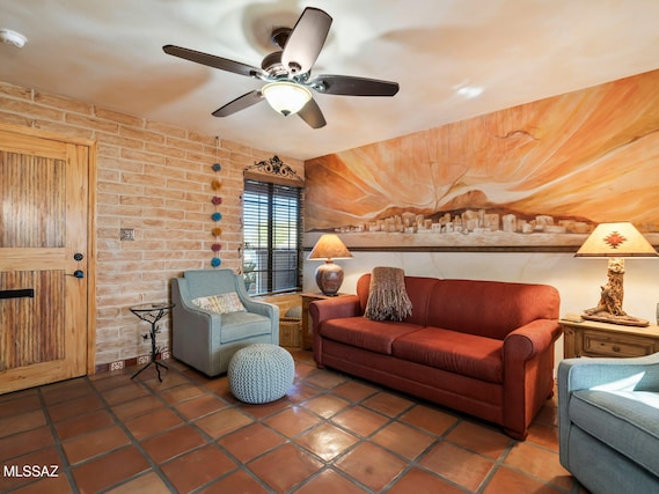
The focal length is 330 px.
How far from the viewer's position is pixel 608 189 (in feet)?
8.26

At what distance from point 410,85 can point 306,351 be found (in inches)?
113

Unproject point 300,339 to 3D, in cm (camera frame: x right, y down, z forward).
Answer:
(-34, 110, 389)

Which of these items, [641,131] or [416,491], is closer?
[416,491]

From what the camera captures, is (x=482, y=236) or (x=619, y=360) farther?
(x=482, y=236)

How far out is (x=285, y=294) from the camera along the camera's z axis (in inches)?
182

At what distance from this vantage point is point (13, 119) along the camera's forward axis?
2.61 metres

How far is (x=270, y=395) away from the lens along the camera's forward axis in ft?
8.07

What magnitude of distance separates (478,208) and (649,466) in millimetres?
2248

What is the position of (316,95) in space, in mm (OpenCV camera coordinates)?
(-106, -1265, 2738)

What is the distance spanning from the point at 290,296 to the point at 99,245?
2.36 meters

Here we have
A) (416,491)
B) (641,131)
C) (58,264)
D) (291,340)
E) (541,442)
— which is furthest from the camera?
(291,340)

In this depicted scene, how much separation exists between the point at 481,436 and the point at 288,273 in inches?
126

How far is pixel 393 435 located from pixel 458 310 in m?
1.26

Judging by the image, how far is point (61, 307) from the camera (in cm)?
286

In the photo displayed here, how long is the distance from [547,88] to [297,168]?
121 inches

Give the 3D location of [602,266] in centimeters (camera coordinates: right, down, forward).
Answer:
(212, 15, 255)

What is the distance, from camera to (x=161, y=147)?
11.1 ft

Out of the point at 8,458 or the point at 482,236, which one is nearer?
the point at 8,458

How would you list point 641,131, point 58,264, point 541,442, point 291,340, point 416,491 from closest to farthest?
1. point 416,491
2. point 541,442
3. point 641,131
4. point 58,264
5. point 291,340

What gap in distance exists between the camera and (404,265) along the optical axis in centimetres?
370

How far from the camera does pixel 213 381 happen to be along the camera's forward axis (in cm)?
290

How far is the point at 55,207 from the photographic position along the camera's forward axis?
9.28 feet
